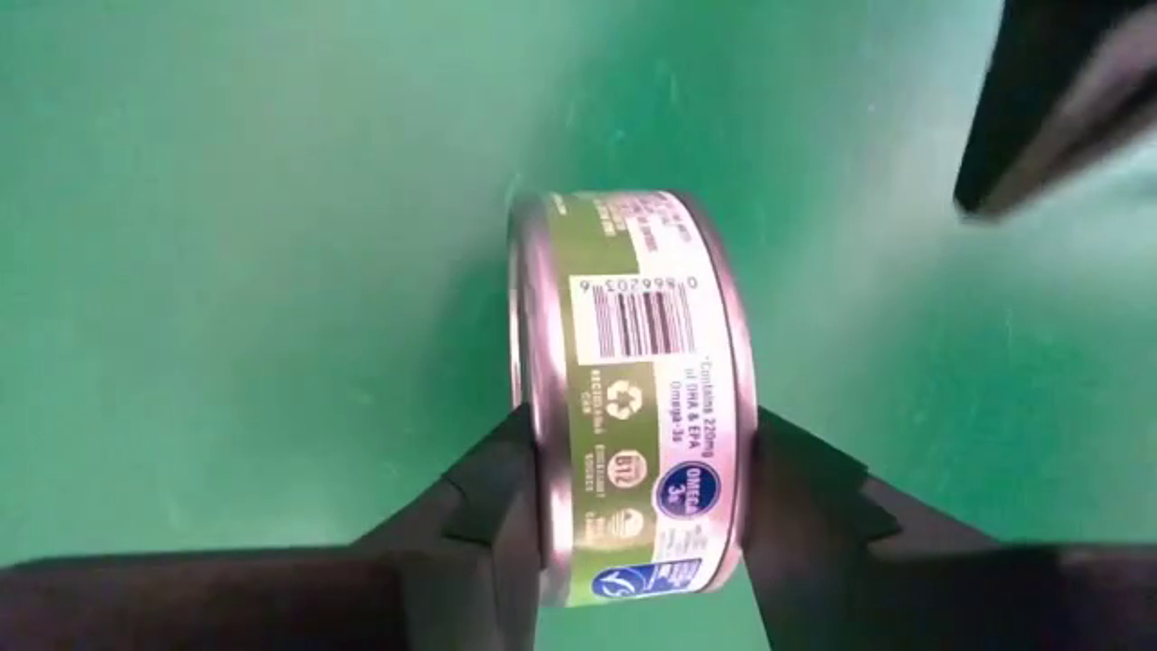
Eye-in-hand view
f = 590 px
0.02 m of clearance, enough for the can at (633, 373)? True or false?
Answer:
False.
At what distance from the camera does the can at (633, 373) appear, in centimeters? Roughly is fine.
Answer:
9 cm.
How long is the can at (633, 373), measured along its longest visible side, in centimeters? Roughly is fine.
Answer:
7 cm.
